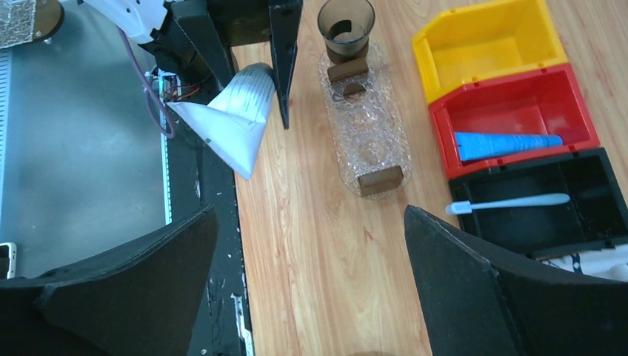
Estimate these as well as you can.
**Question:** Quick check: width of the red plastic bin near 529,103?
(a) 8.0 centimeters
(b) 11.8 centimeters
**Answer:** (b)

